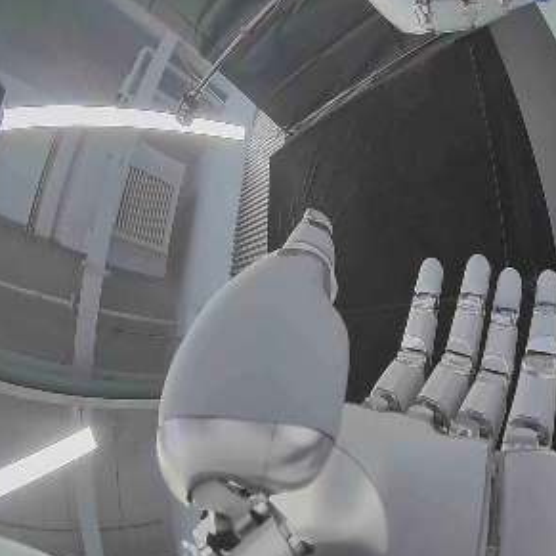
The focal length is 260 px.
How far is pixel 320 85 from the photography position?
1.218 metres

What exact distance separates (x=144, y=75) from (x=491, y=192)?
2836mm

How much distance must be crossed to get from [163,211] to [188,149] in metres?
0.491

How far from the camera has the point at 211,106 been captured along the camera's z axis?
7.101 ft

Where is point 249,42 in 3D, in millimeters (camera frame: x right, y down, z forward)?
(-186, -871, 1060)

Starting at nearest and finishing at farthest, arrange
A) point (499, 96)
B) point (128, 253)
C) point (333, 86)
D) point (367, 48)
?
point (499, 96)
point (367, 48)
point (333, 86)
point (128, 253)

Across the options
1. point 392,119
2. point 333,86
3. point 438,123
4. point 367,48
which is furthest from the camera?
point 333,86

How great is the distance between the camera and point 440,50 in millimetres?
644

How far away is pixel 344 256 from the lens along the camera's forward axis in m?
1.022

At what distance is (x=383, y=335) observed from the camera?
0.833 meters

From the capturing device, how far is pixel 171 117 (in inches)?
61.04

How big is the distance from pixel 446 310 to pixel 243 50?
125.4 cm

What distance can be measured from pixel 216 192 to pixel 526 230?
2.189 m

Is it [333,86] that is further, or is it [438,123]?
[333,86]

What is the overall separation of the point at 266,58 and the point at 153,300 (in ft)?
6.138

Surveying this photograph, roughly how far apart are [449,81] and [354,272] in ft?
2.153

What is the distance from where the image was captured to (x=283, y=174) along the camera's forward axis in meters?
1.497

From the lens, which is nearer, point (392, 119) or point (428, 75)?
point (428, 75)

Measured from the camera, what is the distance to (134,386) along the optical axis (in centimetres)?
199.5

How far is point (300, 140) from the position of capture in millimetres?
1359

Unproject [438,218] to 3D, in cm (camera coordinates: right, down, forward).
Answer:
(47.2, -14.2, 66.9)

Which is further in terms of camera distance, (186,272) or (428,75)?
(186,272)

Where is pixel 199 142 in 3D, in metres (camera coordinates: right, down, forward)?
(-0.748, -0.956, 2.257)
